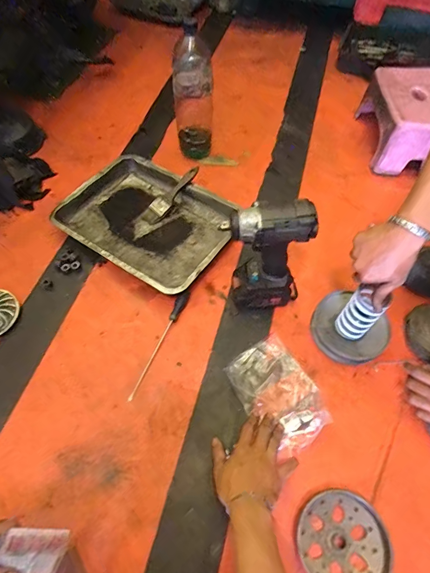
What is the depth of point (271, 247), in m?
0.606
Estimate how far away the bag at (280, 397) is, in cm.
63.4
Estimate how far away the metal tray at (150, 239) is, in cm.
82.4
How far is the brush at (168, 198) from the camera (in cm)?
85.6
